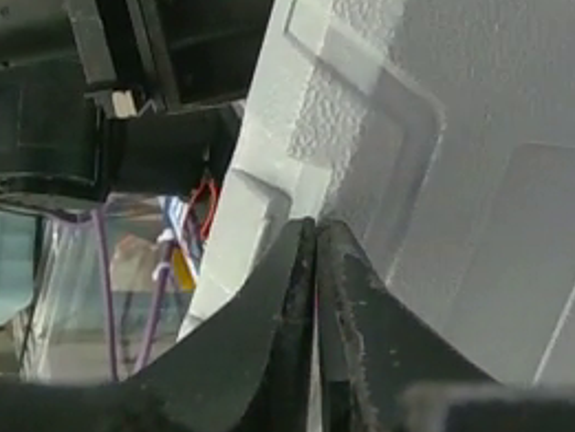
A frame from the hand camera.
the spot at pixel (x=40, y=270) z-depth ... 39.5 inches
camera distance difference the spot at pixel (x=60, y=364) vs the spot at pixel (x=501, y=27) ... 30.9 inches
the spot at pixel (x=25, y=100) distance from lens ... 18.1 inches
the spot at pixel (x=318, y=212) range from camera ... 6.6 inches
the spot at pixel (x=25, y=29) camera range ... 11.5 inches
